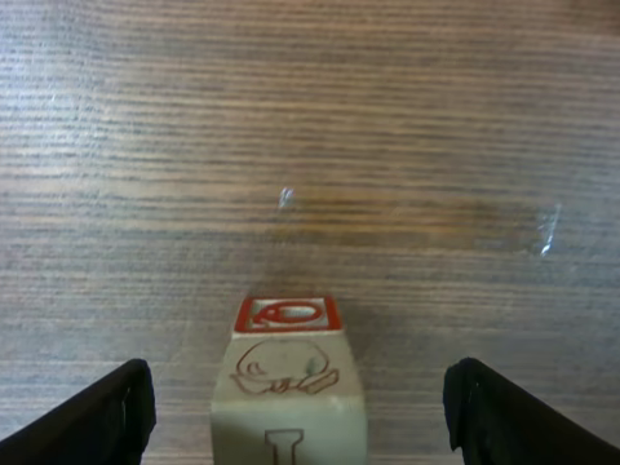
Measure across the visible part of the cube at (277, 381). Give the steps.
Physical span ≈ 2.9 cm
Opposite edges: (217, 381), (358, 381)
Span in the image = 358 - 217 = 141 px
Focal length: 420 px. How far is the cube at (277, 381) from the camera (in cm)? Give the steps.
Depth = focal length × physical span / span in the image = 420 × 2.9 / 141 = 8.6 cm
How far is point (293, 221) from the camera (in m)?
0.134
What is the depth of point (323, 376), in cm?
8.7
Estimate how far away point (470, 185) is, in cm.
13.4
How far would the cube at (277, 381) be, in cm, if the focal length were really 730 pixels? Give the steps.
Depth = focal length × physical span / span in the image = 730 × 2.9 / 141 = 15.0 cm
